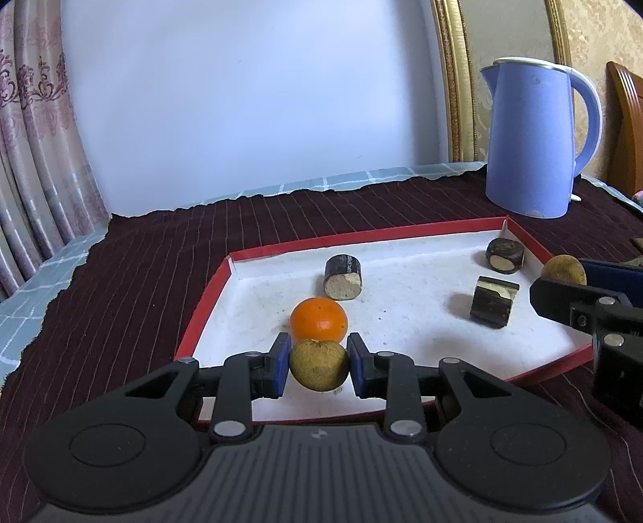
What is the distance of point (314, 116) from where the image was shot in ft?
2.51

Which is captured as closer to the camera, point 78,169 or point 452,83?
point 452,83

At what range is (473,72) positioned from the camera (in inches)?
21.77

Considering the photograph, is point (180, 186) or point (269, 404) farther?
point (180, 186)

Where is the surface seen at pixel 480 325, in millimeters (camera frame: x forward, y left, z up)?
(217, -130, -47)

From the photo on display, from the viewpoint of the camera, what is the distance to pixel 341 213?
0.44 metres

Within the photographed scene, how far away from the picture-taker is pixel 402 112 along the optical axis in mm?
733

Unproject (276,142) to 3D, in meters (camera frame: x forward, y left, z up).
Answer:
(0.815, 0.124, 0.362)

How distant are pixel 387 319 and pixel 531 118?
346 millimetres

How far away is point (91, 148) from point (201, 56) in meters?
0.56

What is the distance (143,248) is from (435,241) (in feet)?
1.50

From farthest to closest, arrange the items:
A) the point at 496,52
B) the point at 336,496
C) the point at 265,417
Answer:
1. the point at 496,52
2. the point at 265,417
3. the point at 336,496

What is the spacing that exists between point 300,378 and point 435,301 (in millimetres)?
165

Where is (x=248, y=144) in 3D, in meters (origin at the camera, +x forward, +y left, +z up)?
(0.821, 0.209, 0.363)

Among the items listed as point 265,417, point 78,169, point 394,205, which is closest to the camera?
point 265,417

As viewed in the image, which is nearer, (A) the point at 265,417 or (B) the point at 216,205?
(A) the point at 265,417

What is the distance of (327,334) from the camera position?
0.21m

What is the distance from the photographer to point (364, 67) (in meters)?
0.68

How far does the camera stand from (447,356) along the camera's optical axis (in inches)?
7.93

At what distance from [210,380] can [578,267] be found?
0.554 feet

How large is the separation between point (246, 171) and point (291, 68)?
1.107 ft

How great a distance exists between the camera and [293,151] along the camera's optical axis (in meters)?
0.83

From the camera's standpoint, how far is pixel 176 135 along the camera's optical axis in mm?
808
